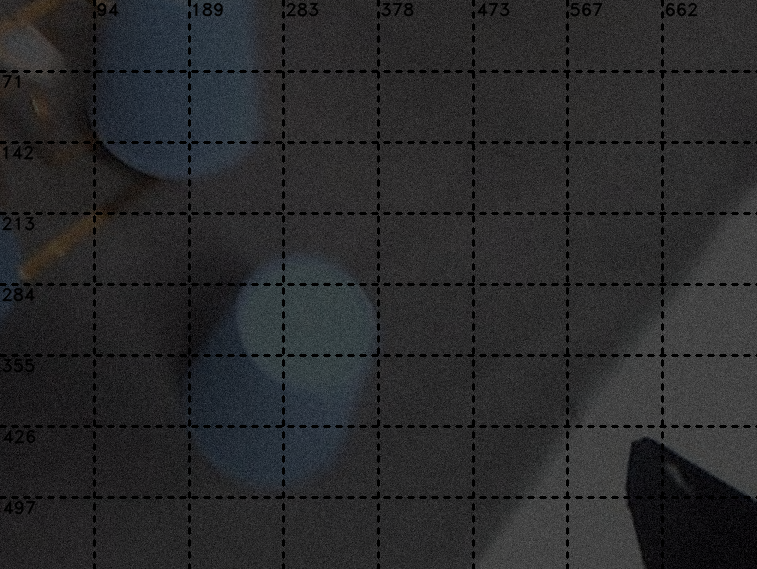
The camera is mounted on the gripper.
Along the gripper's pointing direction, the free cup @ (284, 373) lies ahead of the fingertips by 22 centimetres.
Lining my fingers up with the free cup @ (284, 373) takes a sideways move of 1 centimetre left.
